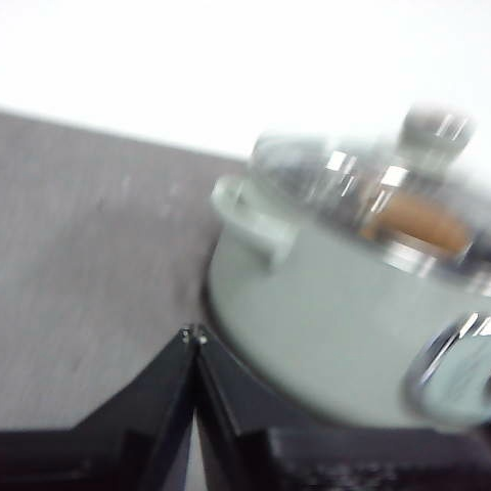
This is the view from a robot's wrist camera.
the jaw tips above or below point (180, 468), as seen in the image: above
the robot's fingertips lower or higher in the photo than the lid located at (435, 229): lower
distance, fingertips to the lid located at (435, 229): 37.0 centimetres
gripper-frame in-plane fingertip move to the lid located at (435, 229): right: 22.1 centimetres; down: 6.4 centimetres
